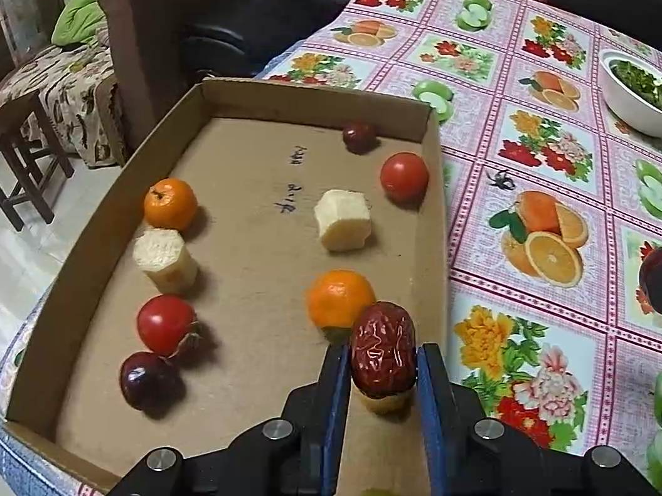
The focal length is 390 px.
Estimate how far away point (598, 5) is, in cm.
105.3
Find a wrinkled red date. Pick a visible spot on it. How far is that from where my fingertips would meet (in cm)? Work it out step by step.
Where the fingertips would meet: at (381, 356), depth ≈ 13.1 cm
Wrinkled red date: at (384, 349), depth ≈ 11.4 cm
Ahead = object depth − fingertip depth = 11.4 − 13.1 = -1.7 cm
Right of the fingertips ≈ 0.1 cm
Down from the fingertips ≈ -0.7 cm
Distance = √(ahead² + right² + down²) = √((-1.7)² + 0.1² + (-0.7)²) = 1.8 cm
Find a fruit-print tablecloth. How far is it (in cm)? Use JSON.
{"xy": [557, 195], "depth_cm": 29.4}
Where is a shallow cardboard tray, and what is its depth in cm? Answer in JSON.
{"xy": [87, 232], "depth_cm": 18.2}
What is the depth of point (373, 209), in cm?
25.9
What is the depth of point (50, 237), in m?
1.155
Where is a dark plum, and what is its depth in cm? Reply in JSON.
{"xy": [149, 379], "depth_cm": 15.2}
